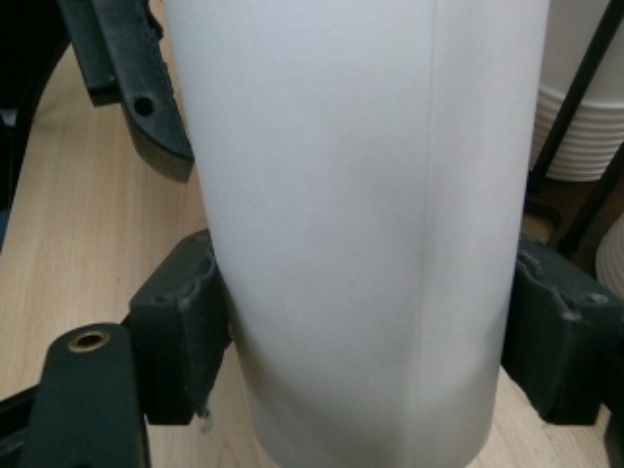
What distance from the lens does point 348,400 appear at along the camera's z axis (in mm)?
73

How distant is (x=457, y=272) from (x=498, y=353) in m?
0.027

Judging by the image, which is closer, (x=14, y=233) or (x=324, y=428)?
(x=324, y=428)

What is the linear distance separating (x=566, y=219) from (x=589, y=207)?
34 mm

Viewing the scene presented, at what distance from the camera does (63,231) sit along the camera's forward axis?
10.55 inches

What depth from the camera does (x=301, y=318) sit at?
69mm

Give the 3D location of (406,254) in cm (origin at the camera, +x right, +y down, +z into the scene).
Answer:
(1.4, 0.3, 6.1)

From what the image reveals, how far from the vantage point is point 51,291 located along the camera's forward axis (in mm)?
243

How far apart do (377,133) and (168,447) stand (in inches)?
7.24

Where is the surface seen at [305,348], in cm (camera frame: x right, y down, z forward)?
(-0.1, 1.9, 7.1)

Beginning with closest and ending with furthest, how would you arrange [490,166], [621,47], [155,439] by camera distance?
[490,166] < [621,47] < [155,439]

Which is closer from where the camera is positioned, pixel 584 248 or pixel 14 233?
pixel 584 248

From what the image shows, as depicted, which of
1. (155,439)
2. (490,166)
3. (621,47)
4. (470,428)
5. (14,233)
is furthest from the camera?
(14,233)

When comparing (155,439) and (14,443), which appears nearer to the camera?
(14,443)

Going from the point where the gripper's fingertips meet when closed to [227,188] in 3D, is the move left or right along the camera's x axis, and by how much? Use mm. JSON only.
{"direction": "left", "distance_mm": 24}

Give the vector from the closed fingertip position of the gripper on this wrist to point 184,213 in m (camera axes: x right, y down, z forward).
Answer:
(-0.089, -0.019, 0.150)

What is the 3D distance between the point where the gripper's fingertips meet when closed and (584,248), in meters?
0.146

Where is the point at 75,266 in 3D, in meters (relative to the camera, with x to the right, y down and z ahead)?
(-0.139, 0.019, 0.251)

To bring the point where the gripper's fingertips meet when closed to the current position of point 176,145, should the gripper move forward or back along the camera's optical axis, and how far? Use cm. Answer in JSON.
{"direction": "forward", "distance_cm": 3.0}

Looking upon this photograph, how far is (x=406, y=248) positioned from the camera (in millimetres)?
60

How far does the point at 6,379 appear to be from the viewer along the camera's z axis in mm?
216

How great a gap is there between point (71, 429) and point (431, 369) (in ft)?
0.171

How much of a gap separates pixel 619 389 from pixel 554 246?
0.515 ft

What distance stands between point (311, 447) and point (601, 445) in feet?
0.476

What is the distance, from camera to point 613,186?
0.163m

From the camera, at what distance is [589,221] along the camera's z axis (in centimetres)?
18.1

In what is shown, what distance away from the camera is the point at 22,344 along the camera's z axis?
226mm
